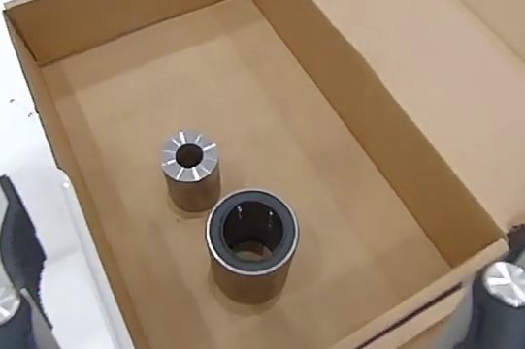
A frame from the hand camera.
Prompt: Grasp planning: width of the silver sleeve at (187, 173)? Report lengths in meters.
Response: 0.035 metres

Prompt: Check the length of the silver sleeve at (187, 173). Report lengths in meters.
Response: 0.059 metres

